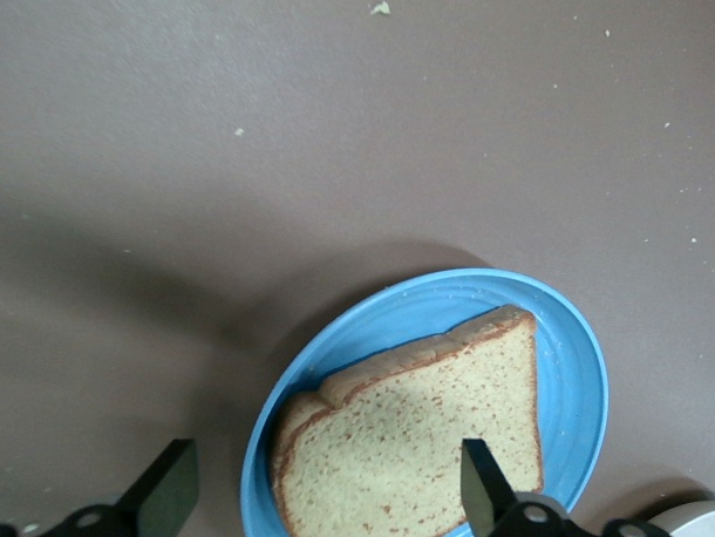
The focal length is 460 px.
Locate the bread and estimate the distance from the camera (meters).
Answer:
(420, 453), 0.223 meters

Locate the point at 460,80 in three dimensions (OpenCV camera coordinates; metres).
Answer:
(0.046, -0.084, 0.203)

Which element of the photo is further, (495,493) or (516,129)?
(516,129)

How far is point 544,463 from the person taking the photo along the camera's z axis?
0.26m

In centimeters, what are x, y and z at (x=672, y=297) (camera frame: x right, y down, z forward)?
(19.5, 1.8, 27.8)

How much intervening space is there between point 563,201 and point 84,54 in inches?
8.65

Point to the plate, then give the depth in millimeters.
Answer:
(573, 376), 254 millimeters

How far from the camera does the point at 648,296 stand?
272mm

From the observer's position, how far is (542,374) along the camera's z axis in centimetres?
25.1

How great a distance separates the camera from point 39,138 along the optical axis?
0.16 meters

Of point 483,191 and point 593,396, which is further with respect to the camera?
point 593,396

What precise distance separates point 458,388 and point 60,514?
0.618 ft

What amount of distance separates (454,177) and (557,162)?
0.06 m

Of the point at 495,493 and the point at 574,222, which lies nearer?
the point at 495,493

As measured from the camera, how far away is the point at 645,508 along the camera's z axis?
1.071 ft

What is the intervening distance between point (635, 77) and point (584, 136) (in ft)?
0.13

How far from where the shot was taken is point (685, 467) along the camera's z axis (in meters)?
0.33

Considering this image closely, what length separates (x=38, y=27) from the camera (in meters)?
0.15

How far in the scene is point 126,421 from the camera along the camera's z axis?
0.20 meters
